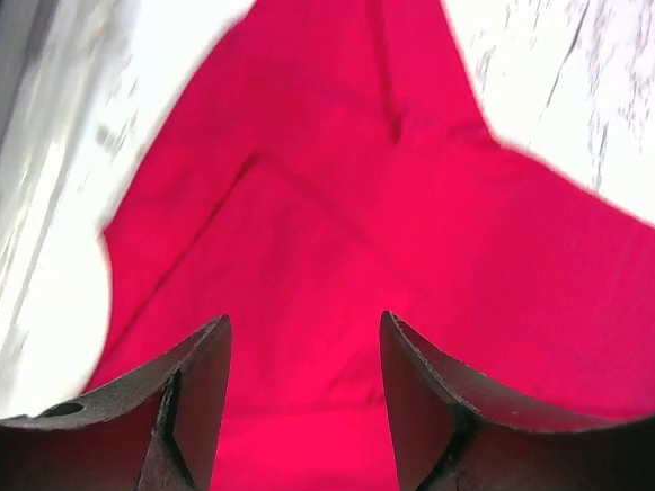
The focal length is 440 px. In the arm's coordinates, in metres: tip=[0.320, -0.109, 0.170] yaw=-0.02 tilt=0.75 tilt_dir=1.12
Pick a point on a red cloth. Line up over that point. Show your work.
Red cloth: at (326, 185)
Spot straight below the gripper: (221, 254)
Error right in the picture ≈ 0.073 m
Error up in the picture ≈ 0.044 m
Picture right, in the arm's axes = (cos(yaw), sin(yaw)) = (cos(-0.02), sin(-0.02)) = (1.000, -0.020)
Picture up, in the arm's axes = (-sin(yaw), cos(yaw)) = (0.020, 1.000)
Move = error right * picture right + error up * picture up = 0.073 * (1.000, -0.020) + 0.044 * (0.020, 1.000) = (0.074, 0.043) m
Goal = tip + move = (0.320, -0.109) + (0.074, 0.043) = (0.394, -0.066) m
Length of the move = sqrt(0.074^2 + 0.043^2) = 0.086 m
Lined up already (within 0.02 m)? 0.086 >= 0.02, so no
